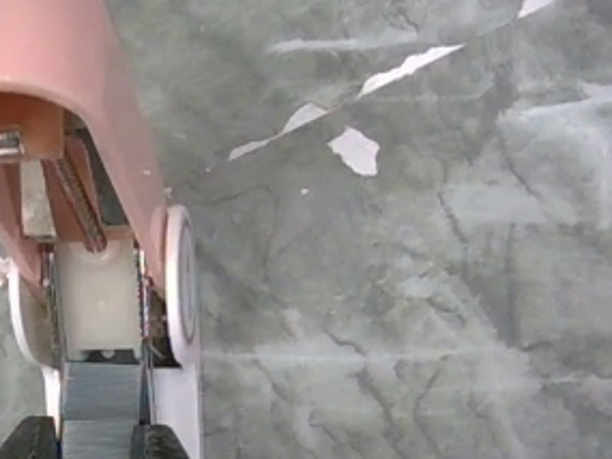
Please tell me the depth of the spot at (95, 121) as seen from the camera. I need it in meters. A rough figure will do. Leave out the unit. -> 0.10
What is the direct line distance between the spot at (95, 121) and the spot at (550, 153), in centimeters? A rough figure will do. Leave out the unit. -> 9
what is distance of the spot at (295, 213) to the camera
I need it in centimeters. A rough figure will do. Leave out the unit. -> 17
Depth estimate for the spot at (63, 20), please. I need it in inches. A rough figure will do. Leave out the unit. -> 4
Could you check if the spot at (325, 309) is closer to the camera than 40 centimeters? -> yes
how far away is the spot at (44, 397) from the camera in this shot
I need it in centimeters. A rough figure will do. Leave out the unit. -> 17
